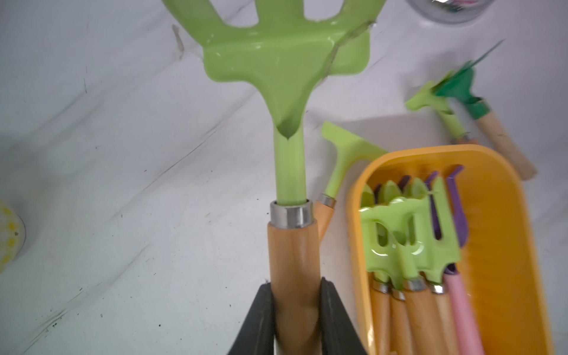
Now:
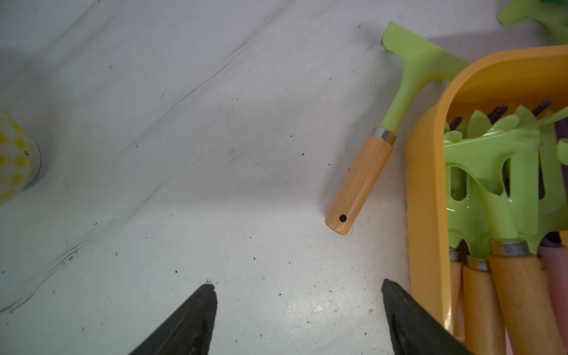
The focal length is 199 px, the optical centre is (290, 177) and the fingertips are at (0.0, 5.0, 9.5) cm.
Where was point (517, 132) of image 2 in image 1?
[412, 200]
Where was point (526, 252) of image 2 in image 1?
[422, 286]
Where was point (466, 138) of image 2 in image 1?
[379, 204]
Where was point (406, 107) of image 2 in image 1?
[341, 179]
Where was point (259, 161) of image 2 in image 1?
[231, 222]
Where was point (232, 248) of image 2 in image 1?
[210, 298]
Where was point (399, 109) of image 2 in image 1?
[336, 181]
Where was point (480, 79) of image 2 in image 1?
[388, 163]
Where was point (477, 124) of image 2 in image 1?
[391, 190]
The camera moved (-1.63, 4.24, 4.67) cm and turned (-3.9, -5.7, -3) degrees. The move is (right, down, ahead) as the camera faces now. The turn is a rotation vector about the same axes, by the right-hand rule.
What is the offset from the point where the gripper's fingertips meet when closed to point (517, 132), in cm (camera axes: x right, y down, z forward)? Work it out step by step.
Match in image 1: (412, 200)
Lens distortion: small
Corrected for the turn = (412, 200) rotated by (3.9, 5.7, 3) degrees = (439, 195)
Parallax in x = 439 - 517 = -78 px
Pixels from centre = 439 - 290 = 149 px
Depth = (focal length * move right - pixels from centre * move ahead) / parallax = (199 * (-1.63) - 149 * 4.67) / (-78) = (-324.37 - 695.83) / (-78) = -1020.2 / (-78) = 13.1 cm
Right of the camera ~ 14.9 cm
Down from the camera ~ -2.8 cm
Offset = (right, down, depth) - fingertips = (14.9, -2.8, 13.1) - (0.0, 5.0, 9.5) = (14.9, -7.8, 3.6) cm
Would closing now pinch that exact spot? no
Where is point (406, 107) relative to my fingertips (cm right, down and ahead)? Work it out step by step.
Match in image 1: (341, 179)
Lens distortion: small, but non-square pixels can throw off triangulation
Depth by eye ~ 15.7 cm
Right of the camera ~ 9.1 cm
Down from the camera ~ -5.1 cm
Offset = (right, down, depth) - fingertips = (9.1, -5.1, 15.7) - (0.0, 5.0, 9.5) = (9.1, -10.1, 6.2) cm
Would closing now pinch that exact spot? no
